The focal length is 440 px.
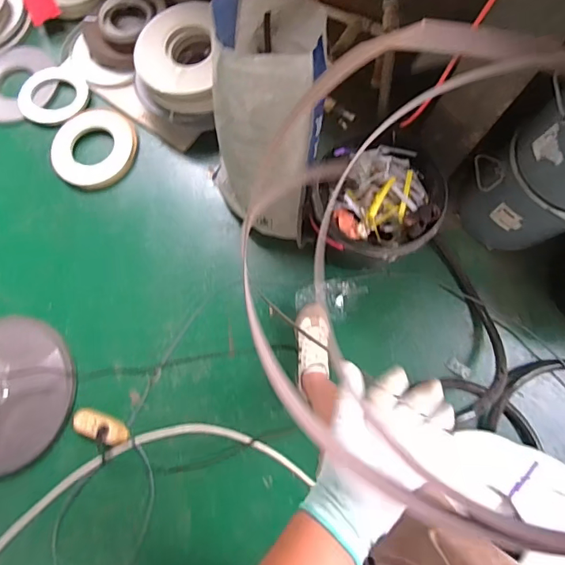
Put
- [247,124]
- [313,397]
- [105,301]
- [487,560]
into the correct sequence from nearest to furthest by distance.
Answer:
[487,560], [247,124], [313,397], [105,301]

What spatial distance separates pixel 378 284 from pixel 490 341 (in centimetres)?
34.8

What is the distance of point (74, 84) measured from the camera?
1.533 m

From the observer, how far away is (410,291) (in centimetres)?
140.0

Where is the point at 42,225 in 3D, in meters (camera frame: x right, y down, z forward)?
(-0.838, -0.205, 1.473)

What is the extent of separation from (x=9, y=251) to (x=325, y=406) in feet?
3.743

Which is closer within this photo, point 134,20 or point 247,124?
point 247,124

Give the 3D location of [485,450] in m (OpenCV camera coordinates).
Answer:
(0.504, 0.399, 1.255)

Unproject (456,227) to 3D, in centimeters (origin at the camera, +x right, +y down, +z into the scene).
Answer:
(55.3, -19.1, 144.8)

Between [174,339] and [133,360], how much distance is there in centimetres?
13.7

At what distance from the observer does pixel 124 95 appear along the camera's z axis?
1.552 m

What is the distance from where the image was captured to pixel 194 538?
1.355 m

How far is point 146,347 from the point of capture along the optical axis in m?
1.421

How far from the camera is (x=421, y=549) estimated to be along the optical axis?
591 millimetres

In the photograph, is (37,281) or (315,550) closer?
(315,550)

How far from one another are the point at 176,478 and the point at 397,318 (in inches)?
30.77

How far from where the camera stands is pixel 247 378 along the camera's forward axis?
1.440 meters

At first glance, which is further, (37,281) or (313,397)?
(37,281)

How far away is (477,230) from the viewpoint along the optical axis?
1.426m

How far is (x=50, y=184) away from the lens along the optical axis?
1478mm

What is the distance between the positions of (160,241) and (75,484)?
28.99 inches

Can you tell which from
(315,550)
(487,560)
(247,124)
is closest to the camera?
(315,550)

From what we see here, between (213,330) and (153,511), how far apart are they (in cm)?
50.4
